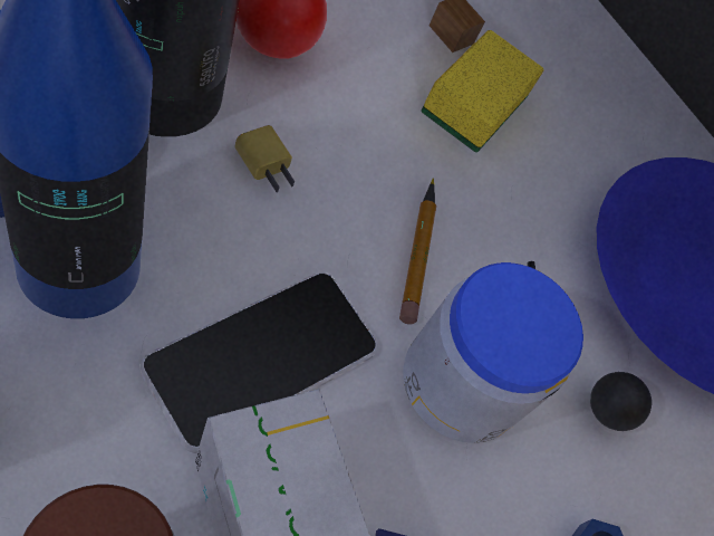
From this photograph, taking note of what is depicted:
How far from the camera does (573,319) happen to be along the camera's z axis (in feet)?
1.62

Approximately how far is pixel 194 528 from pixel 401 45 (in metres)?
0.43

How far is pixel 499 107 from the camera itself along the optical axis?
65.2 cm

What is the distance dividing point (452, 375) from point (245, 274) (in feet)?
0.54

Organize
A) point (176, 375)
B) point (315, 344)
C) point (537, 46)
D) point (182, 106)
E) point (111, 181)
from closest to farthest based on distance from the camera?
point (111, 181) → point (176, 375) → point (315, 344) → point (182, 106) → point (537, 46)

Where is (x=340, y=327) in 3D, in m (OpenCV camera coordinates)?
(-0.011, 0.039, 0.556)

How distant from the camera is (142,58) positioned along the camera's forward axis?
0.38 meters

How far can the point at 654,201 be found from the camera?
2.234ft

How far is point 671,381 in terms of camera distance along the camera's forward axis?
2.007 feet

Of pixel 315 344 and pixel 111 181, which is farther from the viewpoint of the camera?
pixel 315 344

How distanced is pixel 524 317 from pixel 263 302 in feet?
0.56

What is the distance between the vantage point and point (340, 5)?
71.6 centimetres

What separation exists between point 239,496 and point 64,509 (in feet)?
0.30

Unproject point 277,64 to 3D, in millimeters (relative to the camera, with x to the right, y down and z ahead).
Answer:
(-63, -161, 665)

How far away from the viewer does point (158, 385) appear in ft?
1.66

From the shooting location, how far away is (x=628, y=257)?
64.9 cm

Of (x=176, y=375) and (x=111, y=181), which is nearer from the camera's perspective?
(x=111, y=181)

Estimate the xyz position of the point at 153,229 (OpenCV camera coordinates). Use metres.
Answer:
(-0.137, -0.026, 0.566)

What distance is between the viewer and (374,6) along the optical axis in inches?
28.55

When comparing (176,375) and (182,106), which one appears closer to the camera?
(176,375)

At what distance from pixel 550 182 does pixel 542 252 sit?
0.07 metres

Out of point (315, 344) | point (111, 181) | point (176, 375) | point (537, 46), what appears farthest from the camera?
point (537, 46)

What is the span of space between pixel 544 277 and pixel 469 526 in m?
0.16
